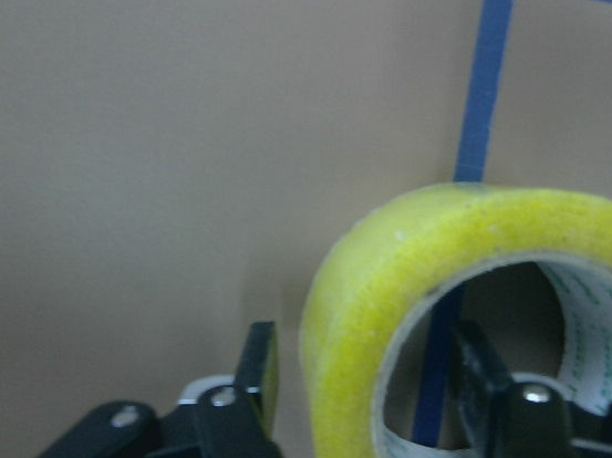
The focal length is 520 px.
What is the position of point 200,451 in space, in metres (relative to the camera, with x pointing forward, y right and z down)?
(0.097, -0.019, 0.041)

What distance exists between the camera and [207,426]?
101 mm

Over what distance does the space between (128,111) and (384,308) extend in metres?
0.100

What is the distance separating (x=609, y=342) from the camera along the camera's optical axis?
152 millimetres

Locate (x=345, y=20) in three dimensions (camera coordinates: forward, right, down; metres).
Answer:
(0.162, 0.013, -0.066)

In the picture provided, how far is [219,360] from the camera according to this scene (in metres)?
0.174

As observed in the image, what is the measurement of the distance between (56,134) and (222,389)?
0.325ft

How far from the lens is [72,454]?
0.310 feet

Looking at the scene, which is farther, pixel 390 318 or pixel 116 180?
pixel 116 180

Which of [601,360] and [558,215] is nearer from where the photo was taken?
[558,215]

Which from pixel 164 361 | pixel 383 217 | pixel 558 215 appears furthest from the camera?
pixel 164 361

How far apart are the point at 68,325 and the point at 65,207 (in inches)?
1.50

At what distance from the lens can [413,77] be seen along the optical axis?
165 millimetres

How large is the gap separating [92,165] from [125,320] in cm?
5.0

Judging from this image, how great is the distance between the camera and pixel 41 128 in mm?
162

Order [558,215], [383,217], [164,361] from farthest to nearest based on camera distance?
1. [164,361]
2. [383,217]
3. [558,215]

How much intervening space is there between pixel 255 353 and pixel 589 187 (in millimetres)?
125

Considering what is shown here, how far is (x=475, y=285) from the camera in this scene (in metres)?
0.174

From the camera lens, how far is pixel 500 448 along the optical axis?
9.1cm

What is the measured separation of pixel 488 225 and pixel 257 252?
0.077m

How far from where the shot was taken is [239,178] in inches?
6.55

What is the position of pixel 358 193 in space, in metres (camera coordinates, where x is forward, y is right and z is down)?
(0.169, 0.017, -0.012)

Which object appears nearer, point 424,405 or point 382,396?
point 382,396
